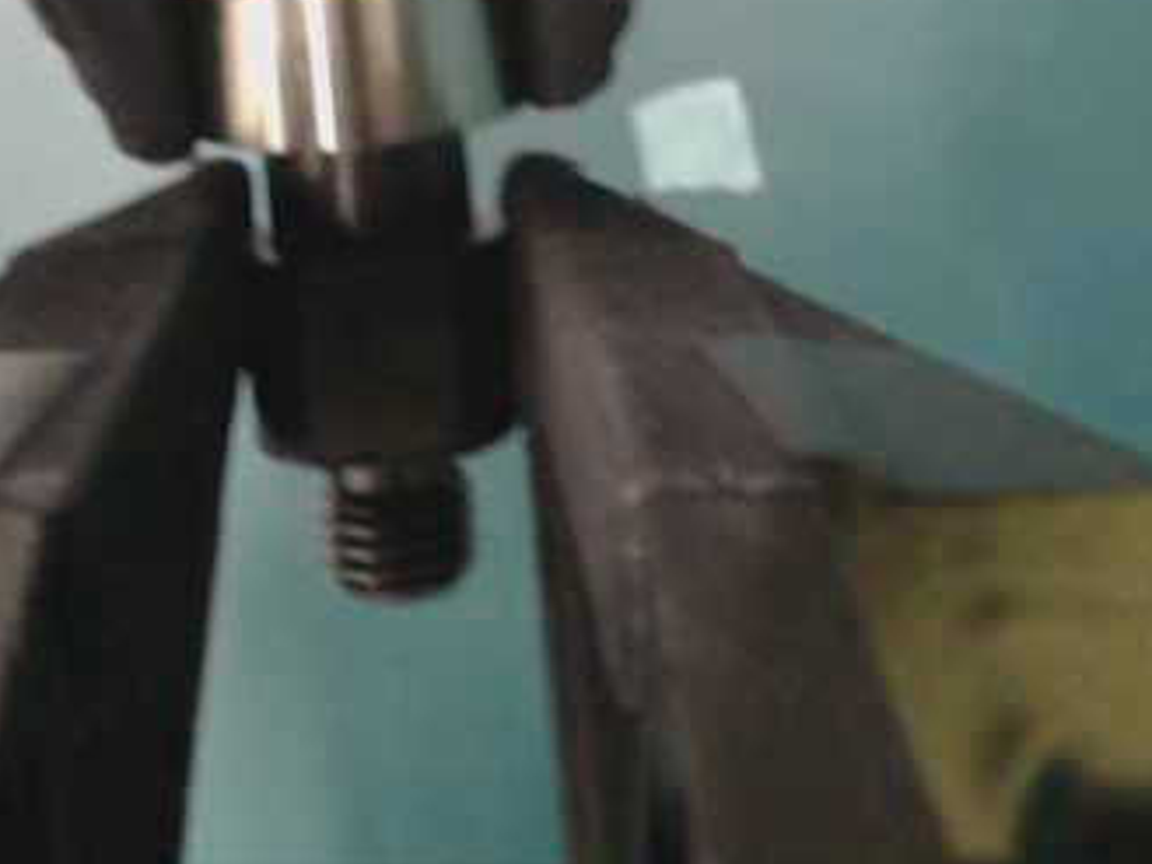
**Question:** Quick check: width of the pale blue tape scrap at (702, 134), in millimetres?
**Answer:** 13 mm

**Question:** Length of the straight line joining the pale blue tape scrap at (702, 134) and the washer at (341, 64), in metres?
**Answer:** 0.106 m

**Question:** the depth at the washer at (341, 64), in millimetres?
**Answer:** 141 mm

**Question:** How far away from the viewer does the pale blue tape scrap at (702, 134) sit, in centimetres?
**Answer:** 24.1 cm

